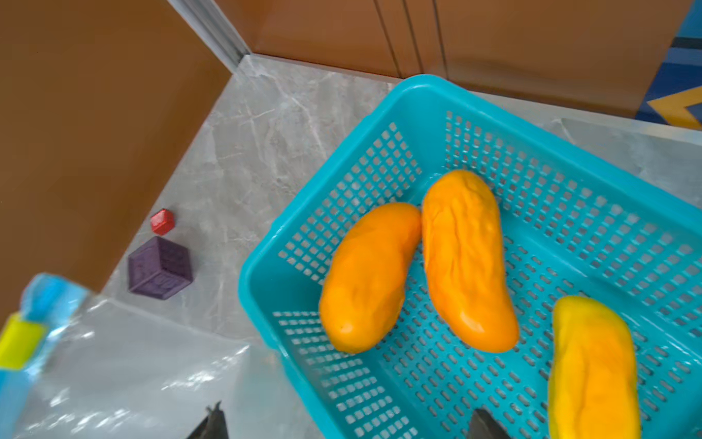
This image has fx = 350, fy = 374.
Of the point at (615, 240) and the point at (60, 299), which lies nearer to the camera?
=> The point at (60, 299).
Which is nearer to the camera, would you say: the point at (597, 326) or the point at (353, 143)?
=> The point at (597, 326).
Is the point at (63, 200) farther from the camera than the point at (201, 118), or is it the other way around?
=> The point at (201, 118).
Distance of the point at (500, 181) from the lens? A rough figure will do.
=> 327 mm.
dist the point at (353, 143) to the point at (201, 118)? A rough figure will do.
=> 444 mm.
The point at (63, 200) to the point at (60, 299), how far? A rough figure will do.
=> 509 mm.
